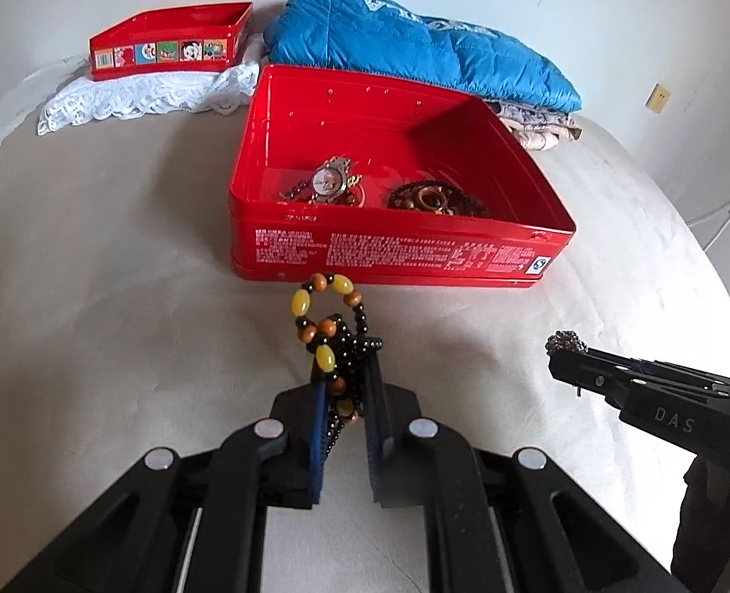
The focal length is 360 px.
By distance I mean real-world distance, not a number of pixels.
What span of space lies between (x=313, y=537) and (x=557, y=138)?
2.018ft

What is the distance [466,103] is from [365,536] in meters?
0.422

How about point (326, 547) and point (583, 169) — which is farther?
point (583, 169)

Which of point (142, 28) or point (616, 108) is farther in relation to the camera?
point (616, 108)

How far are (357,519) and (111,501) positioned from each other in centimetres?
14.1

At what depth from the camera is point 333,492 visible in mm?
163

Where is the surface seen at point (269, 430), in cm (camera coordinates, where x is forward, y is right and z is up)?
(7.4, -2.1, -3.1)

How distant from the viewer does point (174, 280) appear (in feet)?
0.698

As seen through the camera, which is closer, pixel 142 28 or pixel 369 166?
pixel 369 166

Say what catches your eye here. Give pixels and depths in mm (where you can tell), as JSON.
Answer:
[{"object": "red tin", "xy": [401, 255], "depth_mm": 225}, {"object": "beaded necklace", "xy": [329, 336]}]

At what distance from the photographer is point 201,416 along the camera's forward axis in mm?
169

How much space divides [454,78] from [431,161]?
0.144m

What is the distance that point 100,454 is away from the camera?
0.139 meters

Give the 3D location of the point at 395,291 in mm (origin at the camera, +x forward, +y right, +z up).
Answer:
(249, 21, 4)

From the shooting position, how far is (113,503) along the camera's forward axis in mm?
46

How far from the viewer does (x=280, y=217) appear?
0.186 m

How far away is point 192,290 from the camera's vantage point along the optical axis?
212 mm

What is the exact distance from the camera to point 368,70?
14.48 inches
